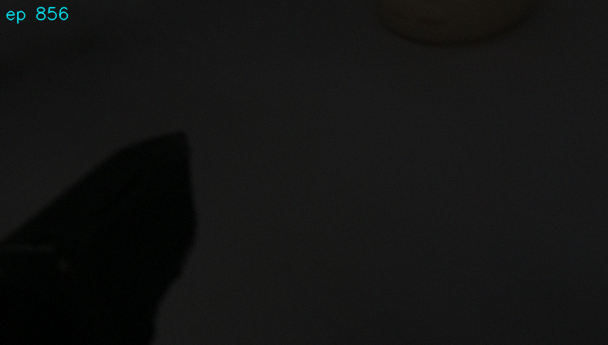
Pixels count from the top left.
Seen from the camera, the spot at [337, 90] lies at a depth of 28.1cm.
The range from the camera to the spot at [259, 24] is 34.9cm.
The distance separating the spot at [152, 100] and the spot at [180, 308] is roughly 14.8cm.
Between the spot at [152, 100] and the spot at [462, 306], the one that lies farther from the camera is the spot at [152, 100].
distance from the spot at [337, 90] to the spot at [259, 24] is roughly 10.0cm
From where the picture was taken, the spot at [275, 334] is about 19.9cm away.
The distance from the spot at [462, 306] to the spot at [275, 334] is 7.0cm.
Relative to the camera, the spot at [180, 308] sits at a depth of 21.8cm.
